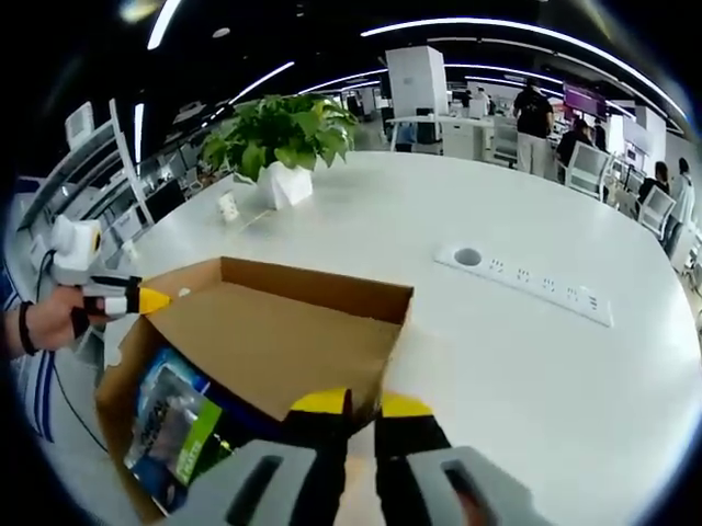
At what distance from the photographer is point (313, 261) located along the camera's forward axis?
0.36 m

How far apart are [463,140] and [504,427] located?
3.02 meters

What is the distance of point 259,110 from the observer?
0.34 m

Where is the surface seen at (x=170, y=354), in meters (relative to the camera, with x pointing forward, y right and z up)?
(0.188, -0.218, -0.084)

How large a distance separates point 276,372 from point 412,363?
129 mm

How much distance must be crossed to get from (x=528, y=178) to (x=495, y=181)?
0.18 m

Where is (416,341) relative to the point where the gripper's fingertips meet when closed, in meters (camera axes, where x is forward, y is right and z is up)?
(0.102, 0.046, -0.007)

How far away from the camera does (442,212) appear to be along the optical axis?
1.375ft

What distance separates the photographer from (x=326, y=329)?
0.670ft

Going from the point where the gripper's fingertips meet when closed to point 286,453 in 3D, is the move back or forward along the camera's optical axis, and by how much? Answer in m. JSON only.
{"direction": "back", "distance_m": 0.073}

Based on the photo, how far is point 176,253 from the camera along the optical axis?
516 mm

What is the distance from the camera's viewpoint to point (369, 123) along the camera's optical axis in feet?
14.66

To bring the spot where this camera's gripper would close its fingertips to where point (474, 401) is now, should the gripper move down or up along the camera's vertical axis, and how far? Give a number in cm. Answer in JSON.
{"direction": "down", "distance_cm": 5.3}

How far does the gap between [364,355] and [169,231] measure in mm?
1014

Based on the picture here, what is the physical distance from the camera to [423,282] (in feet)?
0.95

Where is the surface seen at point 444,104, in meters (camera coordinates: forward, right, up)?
(3.760, 1.859, 3.924)

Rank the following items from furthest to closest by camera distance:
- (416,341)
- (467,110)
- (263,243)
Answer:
(467,110)
(263,243)
(416,341)

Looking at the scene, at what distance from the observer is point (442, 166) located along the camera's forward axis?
65.7cm

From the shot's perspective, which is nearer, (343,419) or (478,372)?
(343,419)

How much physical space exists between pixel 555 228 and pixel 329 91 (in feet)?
21.33

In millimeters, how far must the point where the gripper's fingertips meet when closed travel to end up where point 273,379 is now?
73

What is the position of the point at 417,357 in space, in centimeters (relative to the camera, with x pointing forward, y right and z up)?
(21.5, 5.6, -7.6)

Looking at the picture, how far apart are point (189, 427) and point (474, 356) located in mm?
259

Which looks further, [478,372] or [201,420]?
[478,372]

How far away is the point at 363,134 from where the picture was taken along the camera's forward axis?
4.37 m

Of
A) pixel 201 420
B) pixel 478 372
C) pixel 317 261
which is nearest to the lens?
pixel 201 420

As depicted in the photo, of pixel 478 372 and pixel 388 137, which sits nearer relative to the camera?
pixel 478 372
